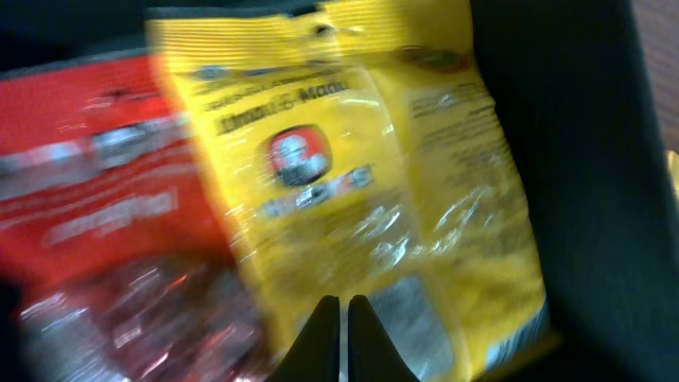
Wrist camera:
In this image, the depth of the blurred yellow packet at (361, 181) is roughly 0.100 m.
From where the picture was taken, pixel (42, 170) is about 0.105 m away.
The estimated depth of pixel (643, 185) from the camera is 0.091 m.
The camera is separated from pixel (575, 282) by 0.120 m.
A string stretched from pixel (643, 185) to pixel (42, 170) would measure 0.173 m.
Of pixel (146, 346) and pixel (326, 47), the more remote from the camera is pixel (326, 47).
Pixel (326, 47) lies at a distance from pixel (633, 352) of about 0.141 m.
